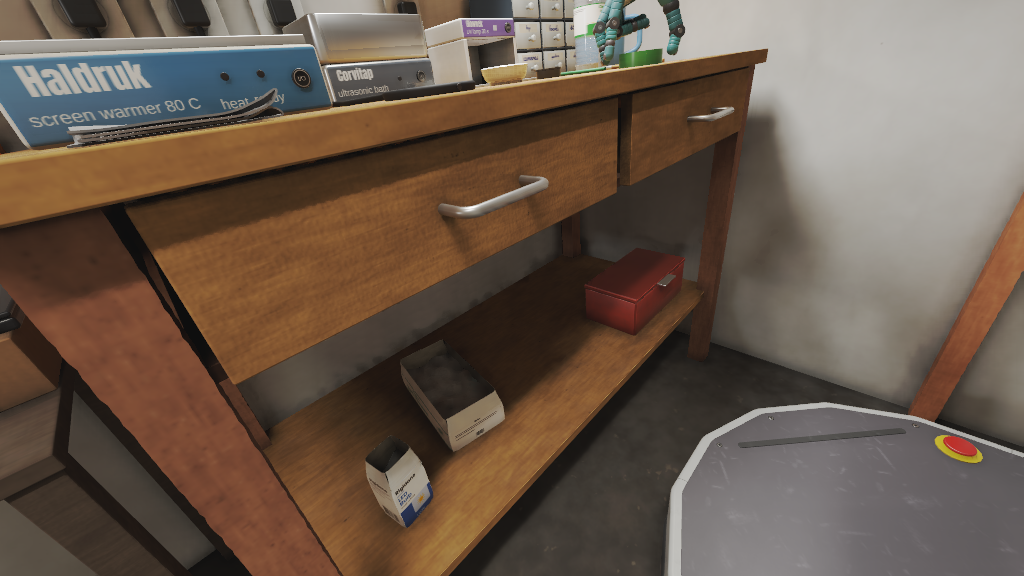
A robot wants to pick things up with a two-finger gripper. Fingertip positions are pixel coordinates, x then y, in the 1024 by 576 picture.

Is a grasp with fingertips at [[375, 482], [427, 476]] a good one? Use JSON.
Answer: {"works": false, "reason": "finger_hits_object"}

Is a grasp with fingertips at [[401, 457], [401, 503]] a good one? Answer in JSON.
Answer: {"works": true}

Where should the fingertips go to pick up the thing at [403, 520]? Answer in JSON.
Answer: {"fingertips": [[366, 488], [426, 461]]}

